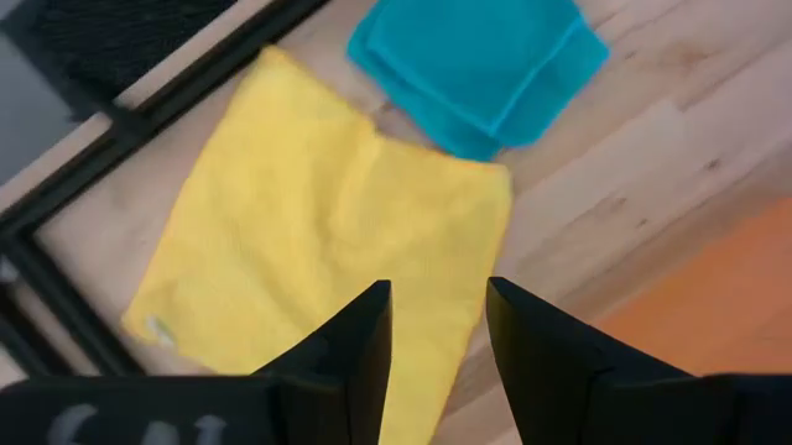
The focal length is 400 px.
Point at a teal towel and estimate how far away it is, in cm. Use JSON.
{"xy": [477, 62], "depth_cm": 32.0}
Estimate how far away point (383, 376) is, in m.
0.09
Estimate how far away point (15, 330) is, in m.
0.35
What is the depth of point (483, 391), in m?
0.37
